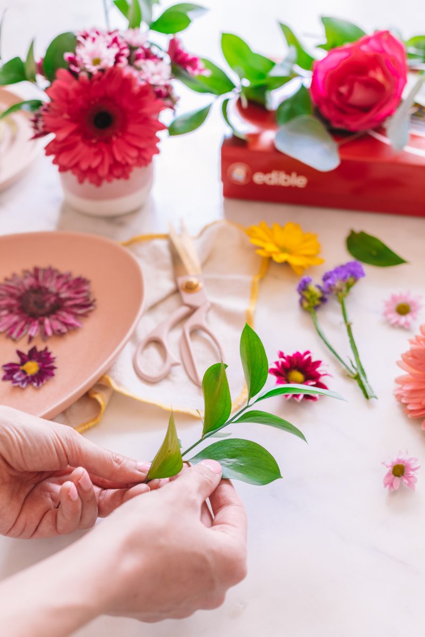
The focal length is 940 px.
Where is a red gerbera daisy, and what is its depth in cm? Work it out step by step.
Pixel: (102, 123)
Opposite edges: (43, 115), (164, 127)
Apparent size = √((164 − 43)² + (127 − 115)²) = 122 px
Actual size ≈ 9.4 cm
Depth = focal length × actual size / apparent size = 940 × 9.4 / 122 = 72.4 cm
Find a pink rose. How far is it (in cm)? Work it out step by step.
Pixel: (360, 80)
Opposite edges: (324, 117), (401, 42)
Apparent size = √((401 − 324)² + (117 − 42)²) = 107 px
Actual size ≈ 8.7 cm
Depth = focal length × actual size / apparent size = 940 × 8.7 / 107 = 76.4 cm
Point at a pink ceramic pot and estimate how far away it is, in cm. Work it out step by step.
Pixel: (109, 193)
Opposite edges: (64, 198), (150, 188)
Apparent size = √((150 − 64)² + (198 − 188)²) = 87 px
Actual size ≈ 7.4 cm
Depth = focal length × actual size / apparent size = 940 × 7.4 / 87 = 80.0 cm
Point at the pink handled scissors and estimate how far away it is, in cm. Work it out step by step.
Pixel: (188, 308)
Opposite edges: (159, 381), (185, 229)
Apparent size = √((185 − 159)² + (381 − 229)²) = 154 px
Actual size ≈ 11.9 cm
Depth = focal length × actual size / apparent size = 940 × 11.9 / 154 = 72.6 cm
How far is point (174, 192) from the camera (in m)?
0.844
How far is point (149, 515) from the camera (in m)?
0.531
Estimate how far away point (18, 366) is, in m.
0.684
